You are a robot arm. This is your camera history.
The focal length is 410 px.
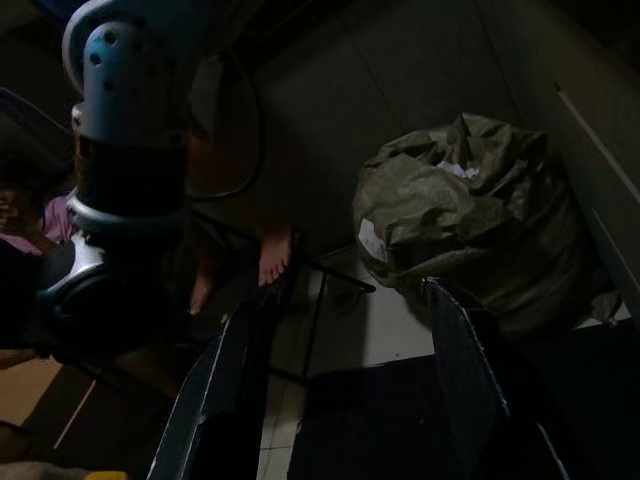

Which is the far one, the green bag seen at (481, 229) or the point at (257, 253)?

point at (257, 253)

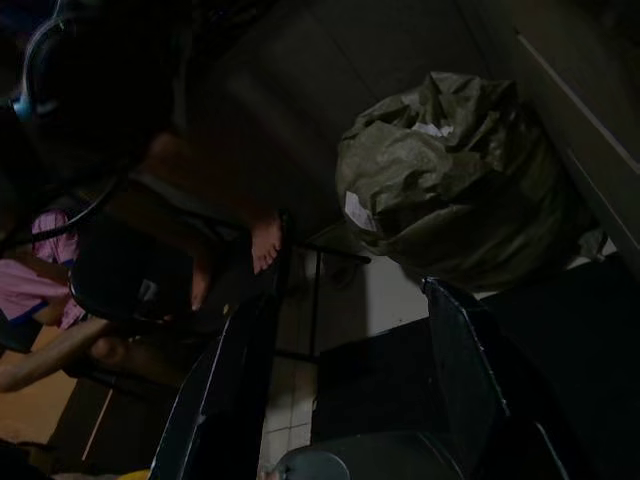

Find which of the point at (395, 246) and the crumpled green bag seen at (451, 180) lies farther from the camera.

point at (395, 246)

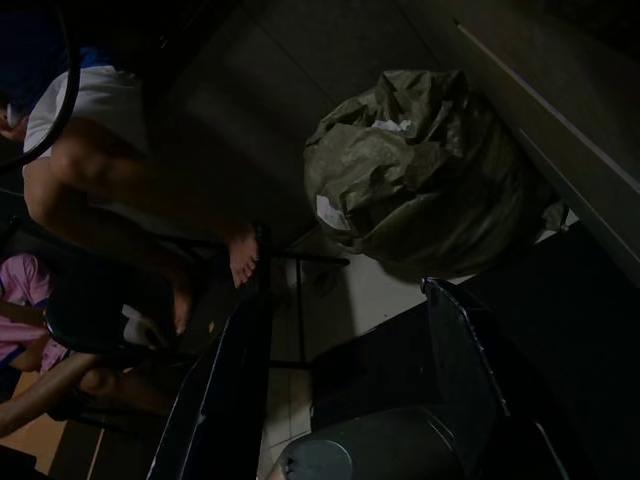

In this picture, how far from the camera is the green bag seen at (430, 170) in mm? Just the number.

834

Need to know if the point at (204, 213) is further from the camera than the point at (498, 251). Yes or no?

Yes.

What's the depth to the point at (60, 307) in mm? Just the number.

1024

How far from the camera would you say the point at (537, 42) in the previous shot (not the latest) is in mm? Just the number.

530

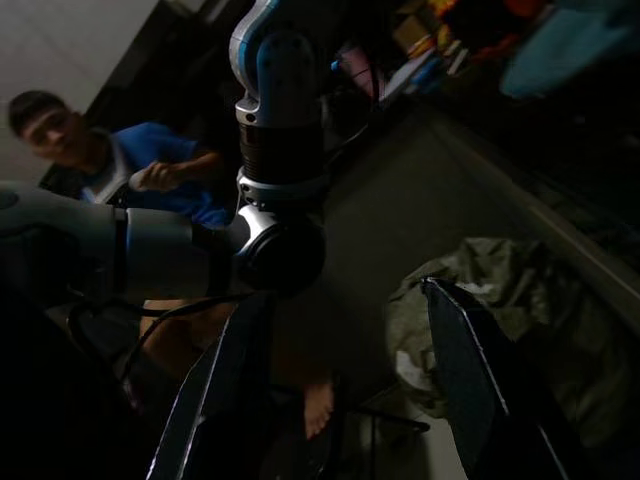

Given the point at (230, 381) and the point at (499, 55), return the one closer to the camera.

point at (230, 381)

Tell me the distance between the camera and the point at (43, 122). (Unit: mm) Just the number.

1126

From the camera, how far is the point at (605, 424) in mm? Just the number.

835

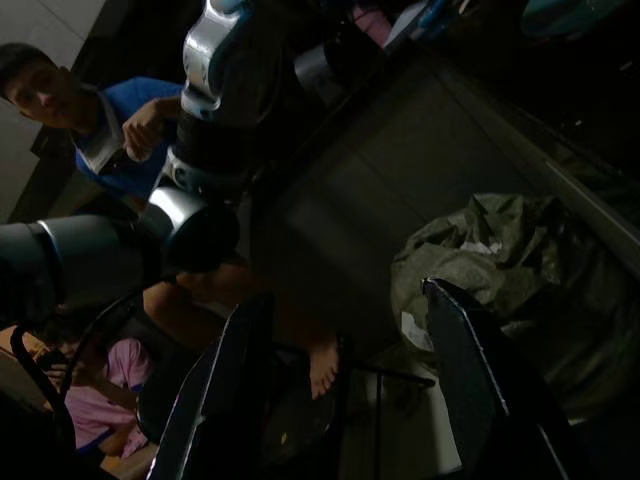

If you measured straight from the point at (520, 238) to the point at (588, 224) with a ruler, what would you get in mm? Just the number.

155

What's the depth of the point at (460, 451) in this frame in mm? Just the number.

79

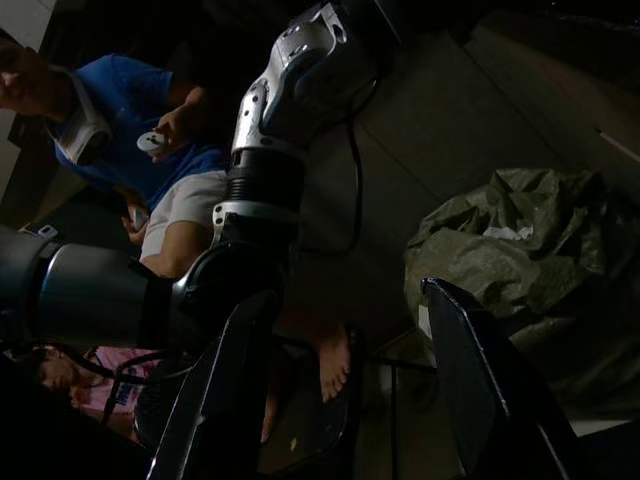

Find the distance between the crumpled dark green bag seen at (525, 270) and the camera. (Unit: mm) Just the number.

717

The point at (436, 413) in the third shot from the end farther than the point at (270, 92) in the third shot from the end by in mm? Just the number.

711

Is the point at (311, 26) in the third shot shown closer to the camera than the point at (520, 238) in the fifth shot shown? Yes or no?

No.

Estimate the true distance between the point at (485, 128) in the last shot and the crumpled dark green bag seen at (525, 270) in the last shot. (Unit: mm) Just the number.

440

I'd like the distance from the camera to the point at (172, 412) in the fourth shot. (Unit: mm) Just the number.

70

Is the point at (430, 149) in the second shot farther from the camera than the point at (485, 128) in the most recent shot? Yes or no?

No.

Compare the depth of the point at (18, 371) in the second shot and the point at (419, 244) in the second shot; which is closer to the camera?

point at (419, 244) in the second shot

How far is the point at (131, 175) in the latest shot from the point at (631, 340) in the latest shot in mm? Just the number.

1252

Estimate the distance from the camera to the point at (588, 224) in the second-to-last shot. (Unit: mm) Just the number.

858

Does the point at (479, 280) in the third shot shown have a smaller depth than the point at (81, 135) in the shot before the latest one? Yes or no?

Yes.

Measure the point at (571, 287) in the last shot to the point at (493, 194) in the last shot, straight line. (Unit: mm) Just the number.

291

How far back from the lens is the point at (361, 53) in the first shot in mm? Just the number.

1078

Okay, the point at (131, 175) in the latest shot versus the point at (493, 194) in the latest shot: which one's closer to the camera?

point at (493, 194) in the latest shot

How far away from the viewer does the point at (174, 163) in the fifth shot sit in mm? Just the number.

308

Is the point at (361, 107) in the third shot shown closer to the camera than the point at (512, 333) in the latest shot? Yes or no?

No.

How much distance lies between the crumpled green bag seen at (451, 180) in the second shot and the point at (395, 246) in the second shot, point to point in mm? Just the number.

222

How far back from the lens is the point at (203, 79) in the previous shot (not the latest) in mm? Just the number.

263

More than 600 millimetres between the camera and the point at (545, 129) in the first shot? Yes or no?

Yes.

